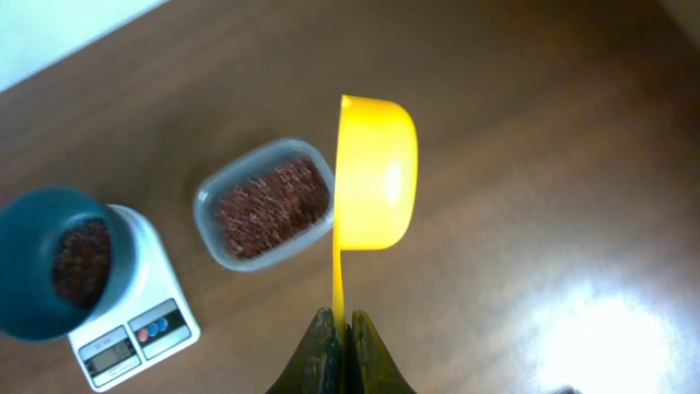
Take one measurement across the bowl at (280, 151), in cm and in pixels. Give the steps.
Real size ≈ 12.6 cm
Edge pixels: (242, 157), (291, 255)
Size in the image = sqrt((291 - 242)^2 + (255 - 157)^2) = 110 px
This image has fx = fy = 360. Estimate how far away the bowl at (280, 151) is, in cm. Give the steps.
Depth = focal length * real size / size in the image = 360 * 12.6 / 110 = 41.2 cm
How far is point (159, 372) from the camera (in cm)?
45.3
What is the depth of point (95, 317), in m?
0.39
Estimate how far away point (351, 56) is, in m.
0.50
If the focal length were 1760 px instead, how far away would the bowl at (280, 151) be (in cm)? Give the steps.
Depth = focal length * real size / size in the image = 1760 * 12.6 / 110 = 201.6 cm
